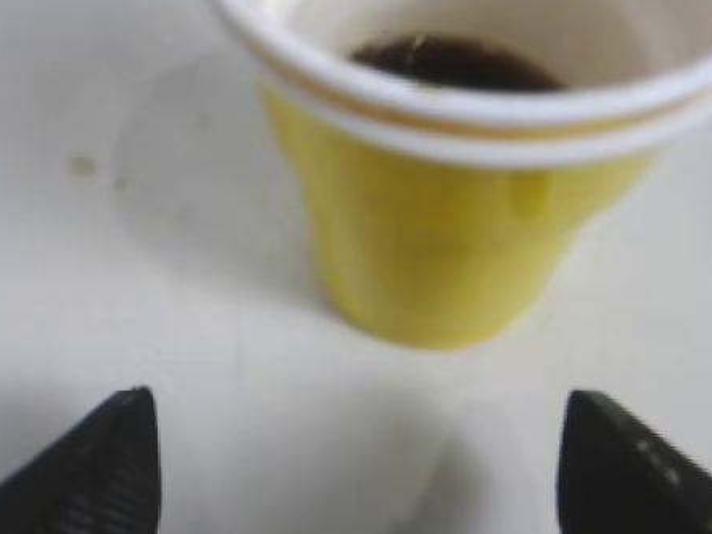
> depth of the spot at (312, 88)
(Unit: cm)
8.3 centimetres.
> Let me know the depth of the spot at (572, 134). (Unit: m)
The depth is 0.081 metres.
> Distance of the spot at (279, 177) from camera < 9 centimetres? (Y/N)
N
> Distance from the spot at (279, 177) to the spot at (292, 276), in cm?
It's about 2.5 centimetres.
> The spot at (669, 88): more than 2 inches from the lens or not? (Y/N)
Y
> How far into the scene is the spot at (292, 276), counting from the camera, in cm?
That's 15.9 centimetres.
